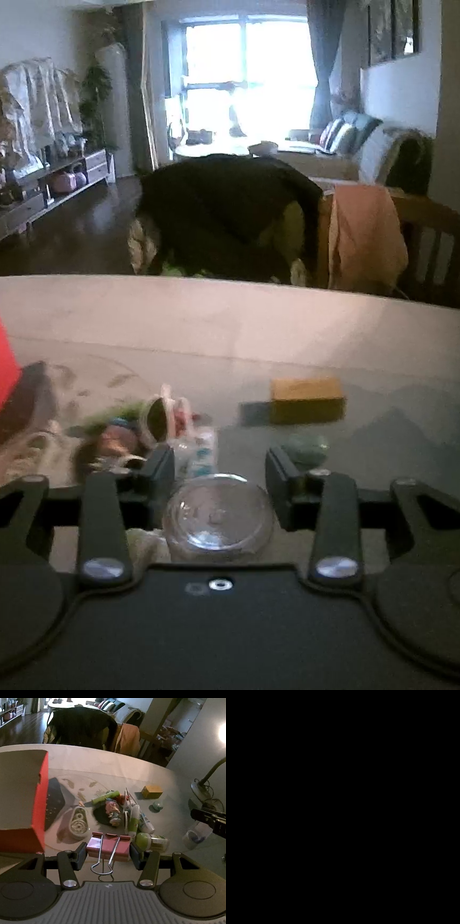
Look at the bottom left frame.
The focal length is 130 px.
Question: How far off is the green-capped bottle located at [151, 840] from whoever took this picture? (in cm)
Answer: About 27.2 cm

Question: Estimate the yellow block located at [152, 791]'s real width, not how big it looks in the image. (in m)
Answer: About 0.047 m

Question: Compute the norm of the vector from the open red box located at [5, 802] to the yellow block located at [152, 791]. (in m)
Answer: About 0.434 m

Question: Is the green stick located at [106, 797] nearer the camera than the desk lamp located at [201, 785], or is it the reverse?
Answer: The green stick

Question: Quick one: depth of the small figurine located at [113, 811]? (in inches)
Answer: About 12.4 in

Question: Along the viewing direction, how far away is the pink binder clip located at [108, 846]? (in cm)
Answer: About 14.2 cm

